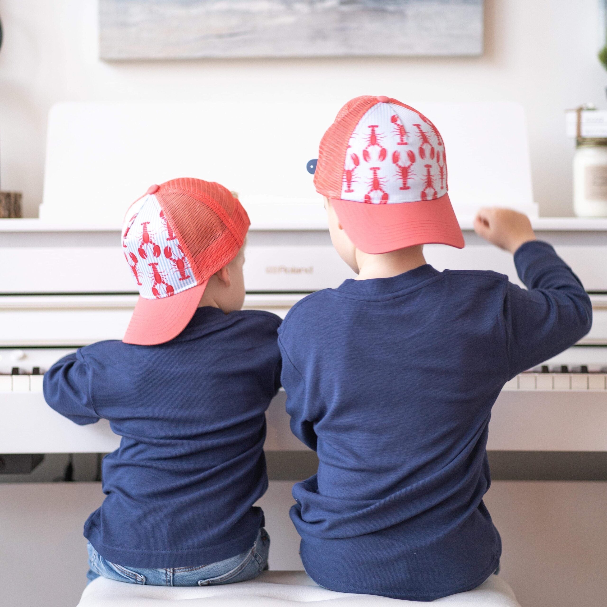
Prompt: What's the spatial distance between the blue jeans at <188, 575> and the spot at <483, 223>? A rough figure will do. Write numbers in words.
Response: Sixty-three centimetres

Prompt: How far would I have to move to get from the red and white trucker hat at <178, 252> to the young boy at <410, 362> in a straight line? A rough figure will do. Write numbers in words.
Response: Thirty-two centimetres

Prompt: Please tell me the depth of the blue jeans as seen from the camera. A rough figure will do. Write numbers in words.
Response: One hundred sixteen centimetres

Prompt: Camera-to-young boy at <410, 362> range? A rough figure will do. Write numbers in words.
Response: One hundred six centimetres

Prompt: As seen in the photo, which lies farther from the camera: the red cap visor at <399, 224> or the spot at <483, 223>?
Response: The spot at <483, 223>

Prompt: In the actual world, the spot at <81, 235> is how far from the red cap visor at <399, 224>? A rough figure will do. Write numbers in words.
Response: Fifty-nine centimetres

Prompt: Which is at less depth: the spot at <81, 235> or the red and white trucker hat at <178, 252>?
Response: The red and white trucker hat at <178, 252>

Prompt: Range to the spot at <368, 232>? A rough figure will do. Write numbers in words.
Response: One hundred eleven centimetres

